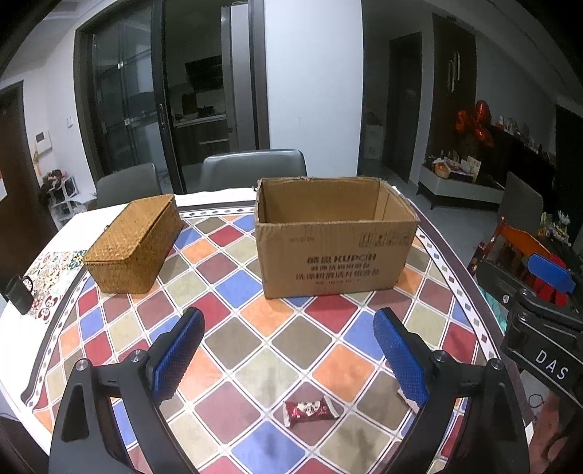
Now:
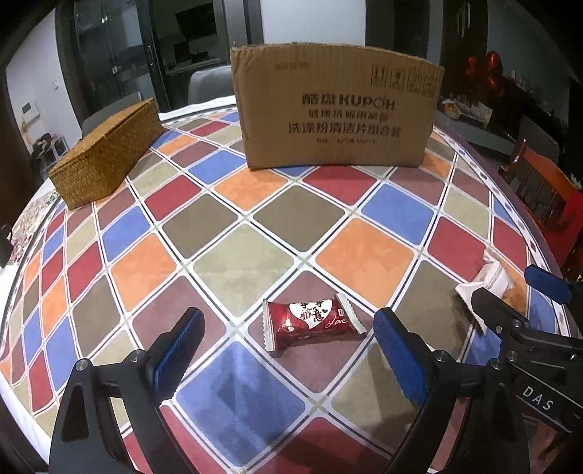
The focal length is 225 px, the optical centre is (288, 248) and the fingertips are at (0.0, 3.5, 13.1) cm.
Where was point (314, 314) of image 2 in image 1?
[310, 409]
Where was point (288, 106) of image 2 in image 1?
[296, 264]
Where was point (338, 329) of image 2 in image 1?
[323, 416]
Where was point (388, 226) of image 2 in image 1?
[360, 349]
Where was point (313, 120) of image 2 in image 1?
[314, 272]
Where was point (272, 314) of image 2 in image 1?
[288, 408]
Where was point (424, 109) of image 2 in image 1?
[399, 253]
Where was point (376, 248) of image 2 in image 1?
[350, 365]
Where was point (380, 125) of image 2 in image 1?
[363, 270]
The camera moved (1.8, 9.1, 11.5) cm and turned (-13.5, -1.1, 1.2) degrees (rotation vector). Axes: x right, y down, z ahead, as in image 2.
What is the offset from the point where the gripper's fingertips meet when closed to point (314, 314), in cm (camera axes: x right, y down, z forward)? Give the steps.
Match in image 1: (310, 409)
Lens distortion: too large to triangulate
Depth ≈ 13.2 cm
Right of the camera = (x − centre x) × depth ÷ focal length = (314 − 288) × 13.2 ÷ 225 = 1.5 cm
Down from the camera = (y − centre y) × depth ÷ focal length = (314 − 248) × 13.2 ÷ 225 = 3.9 cm
From the fingertips = (right, down, depth) − fingertips = (1.5, 3.9, 13.2) − (0.0, 3.5, 13.1) = (1.5, 0.4, 0.1) cm
Between the fingers? yes
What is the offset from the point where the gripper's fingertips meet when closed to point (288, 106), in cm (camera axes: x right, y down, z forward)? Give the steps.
Match in image 1: (296, 264)
Lens distortion: too large to triangulate
Depth ≈ 19.3 cm
Right of the camera ≈ -0.1 cm
Down from the camera ≈ -14.2 cm
From the fingertips = (right, down, depth) − fingertips = (-0.1, -14.2, 19.3) − (0.0, 3.5, 13.1) = (-0.1, -17.7, 6.2) cm
Between the fingers? no
